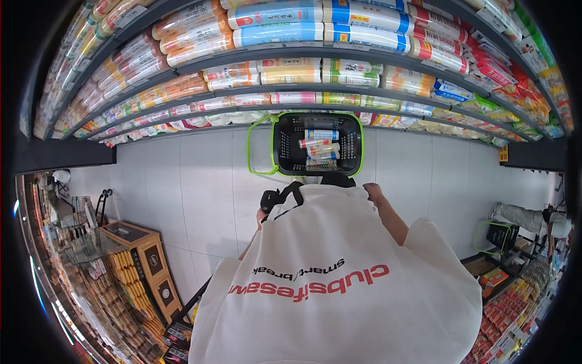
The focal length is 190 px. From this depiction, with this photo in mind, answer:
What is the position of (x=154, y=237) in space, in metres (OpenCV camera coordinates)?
(-1.582, 0.673, 1.538)

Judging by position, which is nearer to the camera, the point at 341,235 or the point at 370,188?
the point at 341,235

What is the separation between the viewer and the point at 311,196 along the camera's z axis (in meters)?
0.563

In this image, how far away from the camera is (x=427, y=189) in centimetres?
142.3

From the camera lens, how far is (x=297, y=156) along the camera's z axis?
4.683 feet

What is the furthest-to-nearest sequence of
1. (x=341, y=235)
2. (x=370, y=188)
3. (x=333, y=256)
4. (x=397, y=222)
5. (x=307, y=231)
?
(x=370, y=188), (x=397, y=222), (x=307, y=231), (x=341, y=235), (x=333, y=256)

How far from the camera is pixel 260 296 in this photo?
213mm

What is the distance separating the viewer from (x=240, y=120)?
1.306 metres

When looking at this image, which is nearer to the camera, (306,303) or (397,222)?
(306,303)

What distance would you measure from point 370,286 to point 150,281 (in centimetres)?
231.3

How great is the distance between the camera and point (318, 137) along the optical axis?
1.346m

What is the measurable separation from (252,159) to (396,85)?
122.4 centimetres

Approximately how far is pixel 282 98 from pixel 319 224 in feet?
2.746

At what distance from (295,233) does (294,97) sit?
32.74 inches

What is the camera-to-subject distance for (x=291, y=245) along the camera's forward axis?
1.080 ft

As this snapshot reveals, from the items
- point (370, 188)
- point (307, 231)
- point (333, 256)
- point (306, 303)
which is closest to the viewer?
point (306, 303)

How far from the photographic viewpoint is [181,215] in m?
1.653

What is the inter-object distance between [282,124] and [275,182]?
0.685 meters

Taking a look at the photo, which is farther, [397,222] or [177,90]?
[177,90]

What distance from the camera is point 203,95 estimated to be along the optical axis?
2.576 feet

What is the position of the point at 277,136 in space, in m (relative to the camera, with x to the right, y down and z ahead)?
(-0.110, -0.243, 1.082)

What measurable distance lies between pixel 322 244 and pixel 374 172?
1.314 meters

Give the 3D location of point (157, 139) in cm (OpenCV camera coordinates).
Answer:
(-151.2, -40.9, 156.3)
